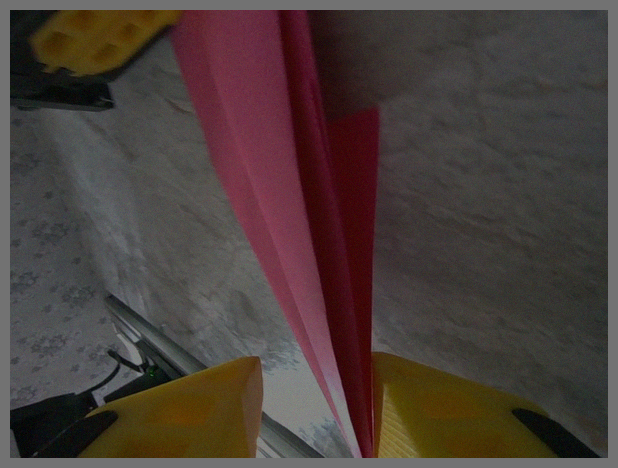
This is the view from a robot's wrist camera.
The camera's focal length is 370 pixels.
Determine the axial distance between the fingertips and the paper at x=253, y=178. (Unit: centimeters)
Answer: 4.0 centimeters.
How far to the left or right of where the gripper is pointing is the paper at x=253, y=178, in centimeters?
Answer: 1.8 centimeters left.
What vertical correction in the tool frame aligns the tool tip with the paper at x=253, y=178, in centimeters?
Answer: 3.9 centimeters up.
